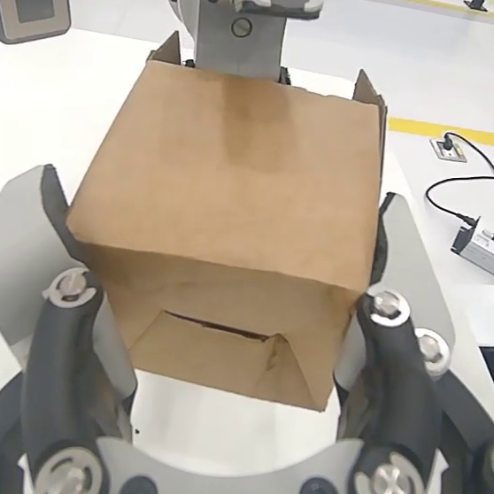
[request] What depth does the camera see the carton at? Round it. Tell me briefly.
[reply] Estimated at 12 cm.
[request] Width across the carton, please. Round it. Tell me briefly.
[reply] Approximately 8 cm.
